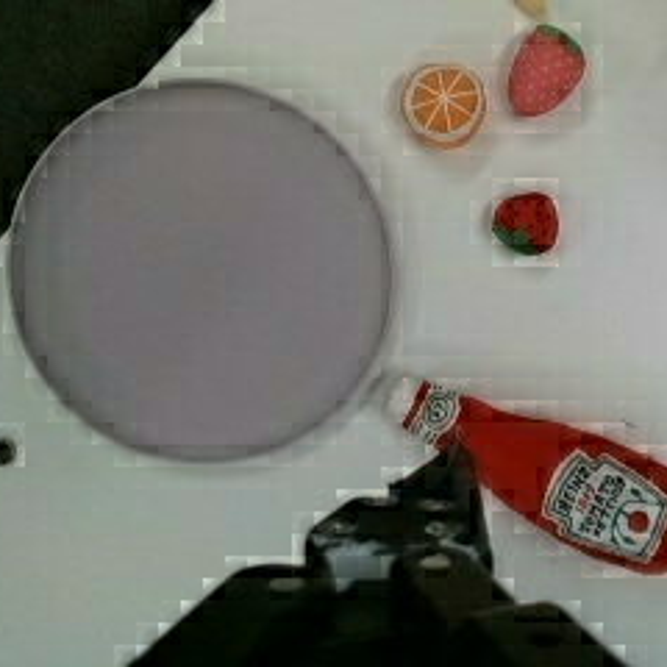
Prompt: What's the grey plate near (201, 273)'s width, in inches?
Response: about 9.4 inches

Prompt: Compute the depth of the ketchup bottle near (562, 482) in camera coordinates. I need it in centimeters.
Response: about 53.2 centimeters

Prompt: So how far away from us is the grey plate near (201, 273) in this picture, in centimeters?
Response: about 55.9 centimeters

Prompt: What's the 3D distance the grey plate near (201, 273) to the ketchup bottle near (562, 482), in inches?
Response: about 10.5 inches

